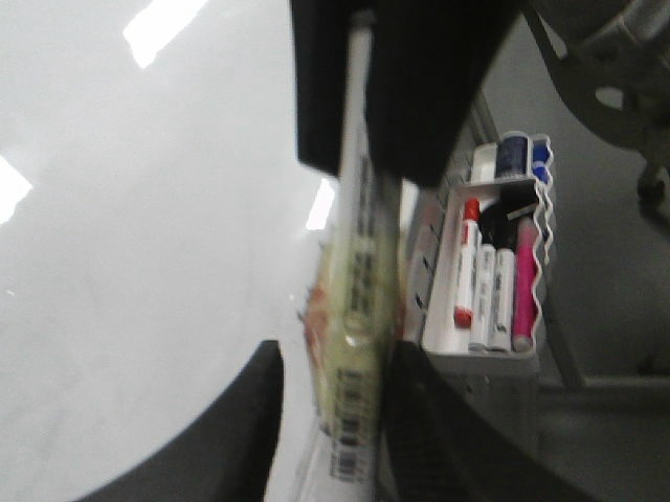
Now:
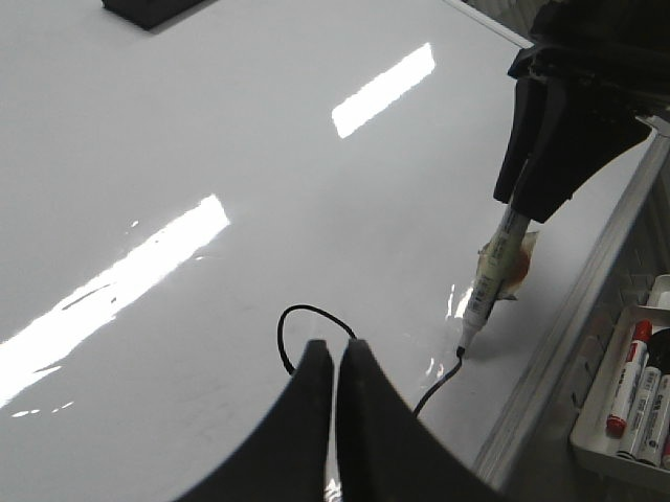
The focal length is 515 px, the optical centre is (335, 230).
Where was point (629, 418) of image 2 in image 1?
[474, 306]
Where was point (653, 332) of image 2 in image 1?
[481, 208]
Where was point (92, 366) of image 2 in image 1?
out of view
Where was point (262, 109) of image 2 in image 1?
out of view
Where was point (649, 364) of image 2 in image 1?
[483, 242]
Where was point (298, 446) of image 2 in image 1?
on the gripper
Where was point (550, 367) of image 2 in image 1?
hidden
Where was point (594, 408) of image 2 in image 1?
[439, 304]
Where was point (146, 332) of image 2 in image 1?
out of view
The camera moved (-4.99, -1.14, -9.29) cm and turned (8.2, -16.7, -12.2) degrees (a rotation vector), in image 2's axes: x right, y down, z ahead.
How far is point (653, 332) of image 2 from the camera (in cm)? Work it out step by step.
Match in image 1: (481, 208)
Lens distortion: small
With the camera's turn undone = (481, 208) rotated by (-8.2, 16.7, 12.2) degrees = (658, 338)
Shift in y = 338 - 332 = 6 px, too small to triangulate
Depth ≈ 52.1 cm
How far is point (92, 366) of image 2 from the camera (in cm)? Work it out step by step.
Match in image 1: out of view, so can't triangulate
Depth ≈ 25.8 cm
